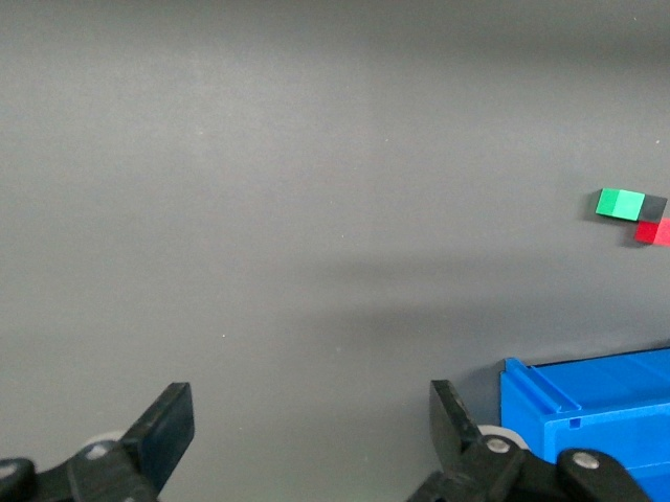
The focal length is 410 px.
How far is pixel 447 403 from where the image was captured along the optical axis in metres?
0.130

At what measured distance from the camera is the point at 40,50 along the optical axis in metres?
0.474

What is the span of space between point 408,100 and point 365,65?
0.070m

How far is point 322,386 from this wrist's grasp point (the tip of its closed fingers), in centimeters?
43.8

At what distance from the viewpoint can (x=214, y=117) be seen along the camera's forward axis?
1.650 ft

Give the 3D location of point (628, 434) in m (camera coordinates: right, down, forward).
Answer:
(0.436, 0.269, 0.604)

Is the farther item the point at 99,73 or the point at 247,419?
the point at 247,419

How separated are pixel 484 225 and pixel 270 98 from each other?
328mm

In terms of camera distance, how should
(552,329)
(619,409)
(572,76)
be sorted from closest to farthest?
(619,409) < (572,76) < (552,329)

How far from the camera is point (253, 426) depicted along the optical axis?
587mm

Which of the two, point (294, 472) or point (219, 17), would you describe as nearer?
point (219, 17)

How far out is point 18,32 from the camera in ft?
1.537

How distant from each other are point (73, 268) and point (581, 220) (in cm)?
69.1

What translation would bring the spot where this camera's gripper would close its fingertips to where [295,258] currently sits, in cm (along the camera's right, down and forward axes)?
(-4.7, -5.8, 38.1)

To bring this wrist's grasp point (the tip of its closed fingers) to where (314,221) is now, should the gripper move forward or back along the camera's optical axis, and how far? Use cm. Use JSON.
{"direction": "forward", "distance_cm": 37.3}

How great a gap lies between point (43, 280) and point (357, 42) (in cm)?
50.5

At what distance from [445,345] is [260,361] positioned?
266 millimetres

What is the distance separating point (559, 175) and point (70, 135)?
63.6 centimetres

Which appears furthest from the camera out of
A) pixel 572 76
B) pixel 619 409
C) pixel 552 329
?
pixel 552 329

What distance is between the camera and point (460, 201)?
1.799ft

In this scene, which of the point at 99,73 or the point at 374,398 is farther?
the point at 374,398

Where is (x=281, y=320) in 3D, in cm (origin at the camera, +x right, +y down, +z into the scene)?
(-7.9, 9.0, 56.0)

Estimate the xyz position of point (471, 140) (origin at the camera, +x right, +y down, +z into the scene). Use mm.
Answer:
(176, -152, 534)

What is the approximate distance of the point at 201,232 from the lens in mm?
529

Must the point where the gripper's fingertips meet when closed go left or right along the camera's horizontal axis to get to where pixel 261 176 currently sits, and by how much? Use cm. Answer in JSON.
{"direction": "left", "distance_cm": 8.9}

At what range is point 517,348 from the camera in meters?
0.598

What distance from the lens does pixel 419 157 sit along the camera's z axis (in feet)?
1.747
